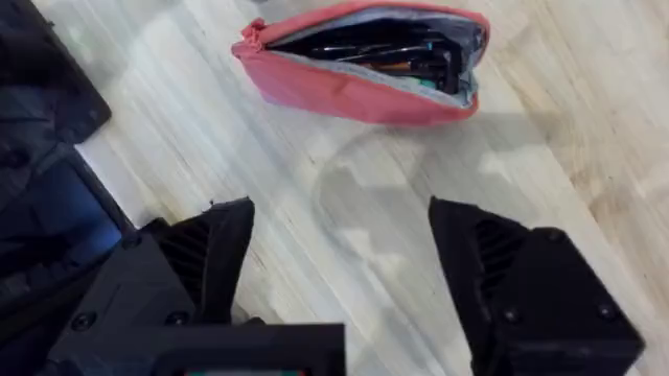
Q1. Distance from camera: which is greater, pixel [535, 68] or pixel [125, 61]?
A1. pixel [125, 61]

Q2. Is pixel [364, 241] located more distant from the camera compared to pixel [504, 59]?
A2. yes

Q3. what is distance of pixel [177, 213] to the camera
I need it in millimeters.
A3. ~465 millimetres

